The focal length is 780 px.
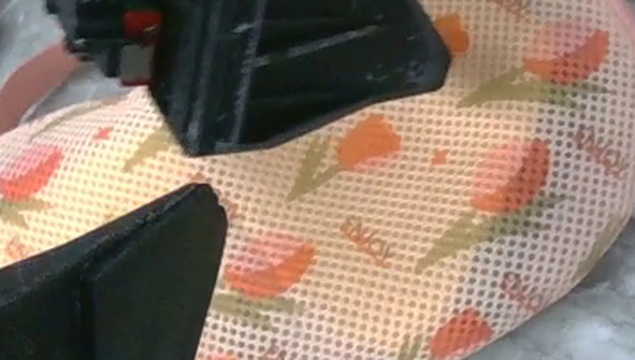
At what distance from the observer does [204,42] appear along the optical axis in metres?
0.165

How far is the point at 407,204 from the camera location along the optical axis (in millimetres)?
258

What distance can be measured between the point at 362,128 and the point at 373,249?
41 mm

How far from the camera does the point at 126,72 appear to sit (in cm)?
18.6

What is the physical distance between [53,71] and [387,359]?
0.211 metres

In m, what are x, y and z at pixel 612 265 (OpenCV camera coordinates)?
(0.105, 0.031, 0.267)

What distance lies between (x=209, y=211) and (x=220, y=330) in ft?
0.415

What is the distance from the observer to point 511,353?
0.907 feet

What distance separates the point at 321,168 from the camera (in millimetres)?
270

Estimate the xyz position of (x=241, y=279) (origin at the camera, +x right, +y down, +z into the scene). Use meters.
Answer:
(-0.023, 0.032, 0.270)

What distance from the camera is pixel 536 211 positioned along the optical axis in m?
0.245

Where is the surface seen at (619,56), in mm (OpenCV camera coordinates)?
(101, -41, 246)

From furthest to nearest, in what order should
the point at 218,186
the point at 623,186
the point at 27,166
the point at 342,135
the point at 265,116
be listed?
the point at 27,166 → the point at 218,186 → the point at 342,135 → the point at 623,186 → the point at 265,116

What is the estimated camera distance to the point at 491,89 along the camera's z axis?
0.826 ft

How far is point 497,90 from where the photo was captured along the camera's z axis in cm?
25.1

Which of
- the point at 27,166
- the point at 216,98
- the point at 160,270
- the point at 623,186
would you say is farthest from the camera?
the point at 27,166

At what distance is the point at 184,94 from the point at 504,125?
0.375 ft

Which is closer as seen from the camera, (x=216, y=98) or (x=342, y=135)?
(x=216, y=98)

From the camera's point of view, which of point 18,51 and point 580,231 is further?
point 18,51

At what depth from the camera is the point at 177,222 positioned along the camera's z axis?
137 millimetres

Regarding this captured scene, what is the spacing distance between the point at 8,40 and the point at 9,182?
114 millimetres

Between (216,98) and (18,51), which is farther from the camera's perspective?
(18,51)

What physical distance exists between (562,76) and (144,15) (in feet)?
0.433
